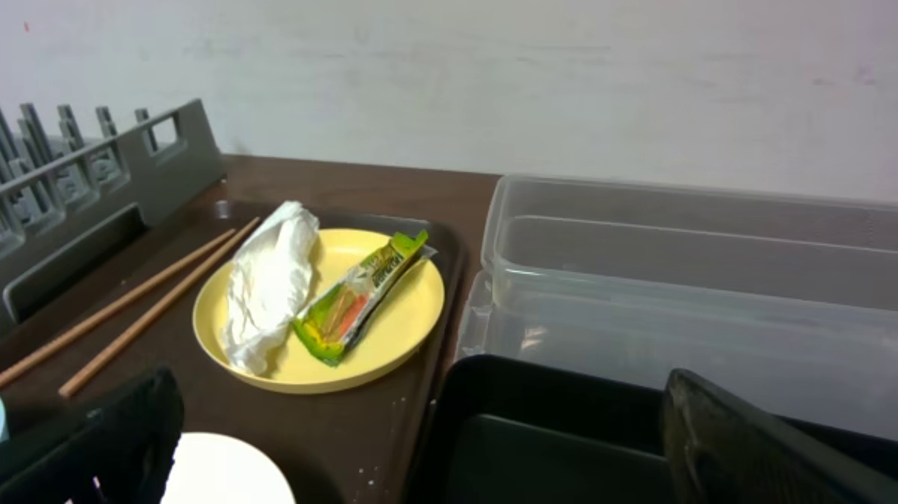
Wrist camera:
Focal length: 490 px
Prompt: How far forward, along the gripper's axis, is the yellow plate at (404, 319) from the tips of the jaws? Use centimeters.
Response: 23.5 cm.

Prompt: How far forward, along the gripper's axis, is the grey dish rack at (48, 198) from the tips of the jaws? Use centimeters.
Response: 29.6 cm.

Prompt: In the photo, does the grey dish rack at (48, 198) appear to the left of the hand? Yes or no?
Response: Yes.

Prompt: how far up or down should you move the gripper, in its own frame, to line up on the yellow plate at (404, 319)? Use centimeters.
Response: 14.1 cm down.

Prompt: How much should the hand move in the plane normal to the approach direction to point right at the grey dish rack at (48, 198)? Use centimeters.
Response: 30.2 cm to the left and 6.7 cm down.

